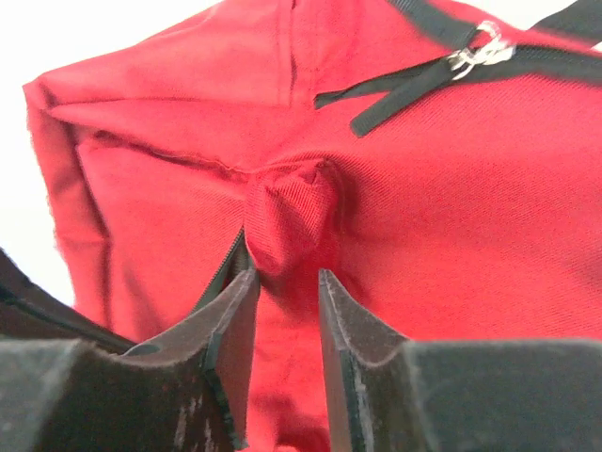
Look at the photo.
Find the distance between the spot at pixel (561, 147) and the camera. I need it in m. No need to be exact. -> 0.14 m
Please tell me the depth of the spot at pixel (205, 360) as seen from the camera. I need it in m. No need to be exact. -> 0.07 m
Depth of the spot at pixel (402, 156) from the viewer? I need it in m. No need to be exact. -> 0.16 m
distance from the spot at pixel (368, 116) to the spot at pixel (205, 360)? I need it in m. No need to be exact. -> 0.13 m
